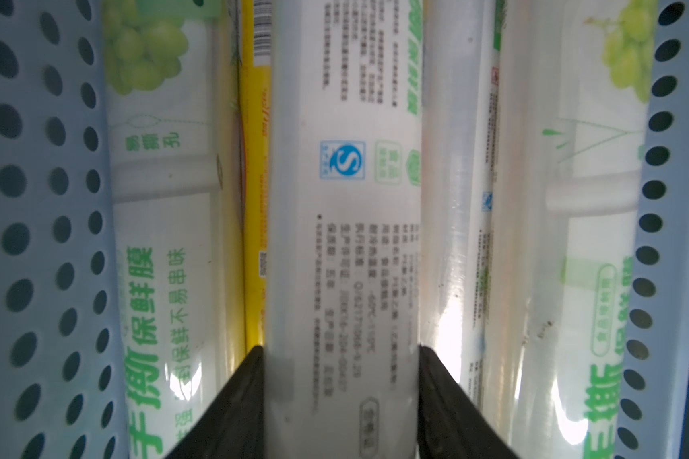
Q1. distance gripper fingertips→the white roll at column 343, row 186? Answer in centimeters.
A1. 6.2

